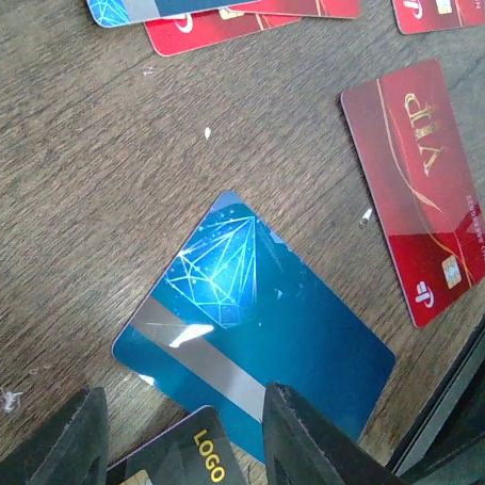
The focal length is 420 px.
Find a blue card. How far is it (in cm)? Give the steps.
Location: (264, 320)
Edges: (220, 413), (317, 277)
Size in pixels = √((317 - 220)² + (413 - 277)²) = 167 px
True size ≈ 4.9 cm
Distance = focal length · true size / size in pixels = 420 · 4.9 / 167 = 12.3 cm
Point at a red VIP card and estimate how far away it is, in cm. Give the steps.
Location: (419, 192)
Edges: (386, 75), (460, 296)
Size in pixels = √((460 - 386)² + (296 - 75)²) = 233 px
True size ≈ 8.5 cm
Distance = focal length · true size / size in pixels = 420 · 8.5 / 233 = 15.3 cm
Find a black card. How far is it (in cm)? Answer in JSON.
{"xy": [190, 474], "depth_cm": 10.8}
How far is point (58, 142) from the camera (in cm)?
9.6
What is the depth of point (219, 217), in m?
0.112
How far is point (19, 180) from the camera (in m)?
0.092
